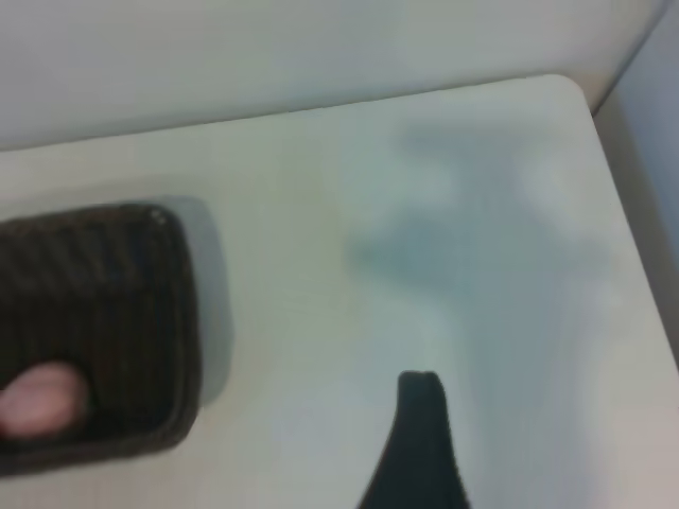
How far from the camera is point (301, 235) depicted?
49.6 centimetres

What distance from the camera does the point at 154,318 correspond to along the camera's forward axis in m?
0.479

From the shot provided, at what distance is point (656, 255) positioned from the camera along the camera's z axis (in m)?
0.544

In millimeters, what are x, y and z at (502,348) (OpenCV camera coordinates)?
(126, 84, 434)

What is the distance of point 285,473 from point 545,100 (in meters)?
0.413

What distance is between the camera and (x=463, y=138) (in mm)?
527

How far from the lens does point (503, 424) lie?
1.347ft

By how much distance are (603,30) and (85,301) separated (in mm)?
534

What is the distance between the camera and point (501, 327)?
1.446ft

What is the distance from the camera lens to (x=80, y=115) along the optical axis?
20.91 inches

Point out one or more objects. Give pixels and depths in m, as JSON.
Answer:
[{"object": "peach", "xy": [41, 401], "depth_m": 0.446}]

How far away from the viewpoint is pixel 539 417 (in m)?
0.411

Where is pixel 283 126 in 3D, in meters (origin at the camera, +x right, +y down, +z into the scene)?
(-0.060, -0.119, 0.556)

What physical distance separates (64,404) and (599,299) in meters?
0.441

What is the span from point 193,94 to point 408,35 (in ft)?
0.687
